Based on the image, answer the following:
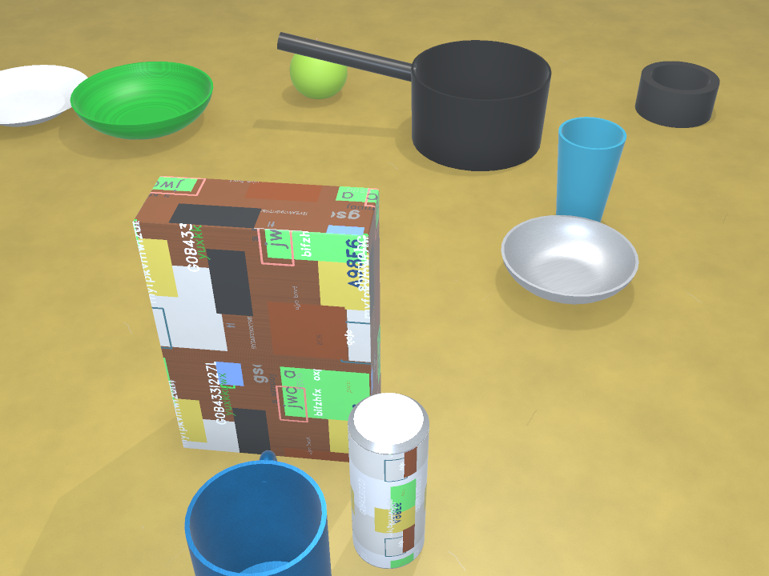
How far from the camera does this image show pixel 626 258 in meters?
0.877

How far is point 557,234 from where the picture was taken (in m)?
0.920

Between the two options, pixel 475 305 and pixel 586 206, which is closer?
pixel 475 305

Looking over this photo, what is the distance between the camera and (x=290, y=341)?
624 mm

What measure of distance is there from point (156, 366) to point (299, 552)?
25.8 cm

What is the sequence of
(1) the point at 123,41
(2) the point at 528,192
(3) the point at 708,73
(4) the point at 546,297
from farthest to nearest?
(1) the point at 123,41 > (3) the point at 708,73 > (2) the point at 528,192 > (4) the point at 546,297

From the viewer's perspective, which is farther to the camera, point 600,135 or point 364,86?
point 364,86

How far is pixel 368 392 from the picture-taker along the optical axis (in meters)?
0.648

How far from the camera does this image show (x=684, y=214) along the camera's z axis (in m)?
0.978

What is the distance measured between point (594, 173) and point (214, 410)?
46.2 centimetres

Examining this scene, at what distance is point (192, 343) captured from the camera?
637 millimetres

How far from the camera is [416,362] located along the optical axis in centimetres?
79.4

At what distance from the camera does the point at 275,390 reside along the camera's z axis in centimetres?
65.9

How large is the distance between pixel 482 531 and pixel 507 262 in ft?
0.971

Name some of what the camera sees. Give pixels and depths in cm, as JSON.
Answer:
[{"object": "cup", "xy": [587, 166], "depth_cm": 88.8}, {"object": "pot", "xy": [458, 119], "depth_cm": 101.1}]

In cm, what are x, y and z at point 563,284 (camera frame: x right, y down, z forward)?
(18.0, -0.4, 87.4)

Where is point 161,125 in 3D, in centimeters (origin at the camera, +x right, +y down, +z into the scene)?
(-27.3, -19.9, 106.1)

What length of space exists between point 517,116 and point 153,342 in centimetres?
49.1
